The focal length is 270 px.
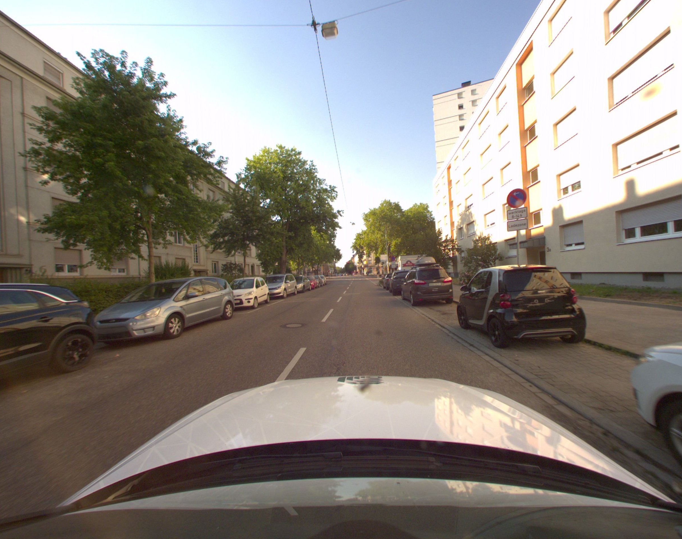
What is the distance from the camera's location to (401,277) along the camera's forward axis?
1709 cm

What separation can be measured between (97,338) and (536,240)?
19.3 metres

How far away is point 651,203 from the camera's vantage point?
31.3 feet

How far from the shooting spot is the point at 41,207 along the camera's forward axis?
1701cm

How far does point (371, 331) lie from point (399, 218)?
57.2m

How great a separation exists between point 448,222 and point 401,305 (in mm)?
28457

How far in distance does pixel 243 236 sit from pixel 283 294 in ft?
27.5

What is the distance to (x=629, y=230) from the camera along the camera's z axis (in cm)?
1081

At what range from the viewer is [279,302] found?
16.4m

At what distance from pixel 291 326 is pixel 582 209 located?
14.6 metres

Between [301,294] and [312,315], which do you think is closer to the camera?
[312,315]

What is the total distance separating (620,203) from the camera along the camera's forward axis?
10.6 metres

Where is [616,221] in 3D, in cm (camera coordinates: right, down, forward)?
(1159, -200, 1086)

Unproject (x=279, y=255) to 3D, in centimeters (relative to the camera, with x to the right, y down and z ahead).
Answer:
(-777, -181, 3546)

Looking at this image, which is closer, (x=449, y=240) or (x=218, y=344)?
(x=218, y=344)

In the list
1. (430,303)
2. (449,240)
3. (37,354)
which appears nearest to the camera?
(37,354)

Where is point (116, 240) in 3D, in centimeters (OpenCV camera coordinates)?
(-1026, -132, 1321)

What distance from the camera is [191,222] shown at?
1233 centimetres

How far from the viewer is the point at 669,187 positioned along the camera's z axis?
872cm

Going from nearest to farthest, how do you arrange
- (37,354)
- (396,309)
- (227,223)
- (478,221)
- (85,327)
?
(37,354)
(85,327)
(396,309)
(227,223)
(478,221)

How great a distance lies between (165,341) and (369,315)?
19.7 feet

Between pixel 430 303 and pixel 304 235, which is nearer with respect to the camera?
pixel 430 303

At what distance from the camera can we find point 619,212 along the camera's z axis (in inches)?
425
